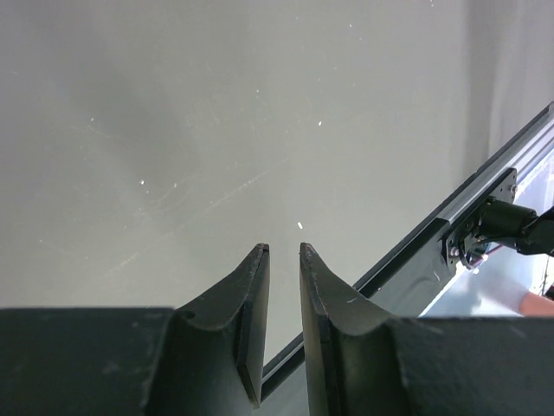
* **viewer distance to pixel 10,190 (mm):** 173
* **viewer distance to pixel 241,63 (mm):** 225
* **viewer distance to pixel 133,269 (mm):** 225
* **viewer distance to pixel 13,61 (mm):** 158
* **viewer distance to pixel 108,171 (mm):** 197
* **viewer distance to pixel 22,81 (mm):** 162
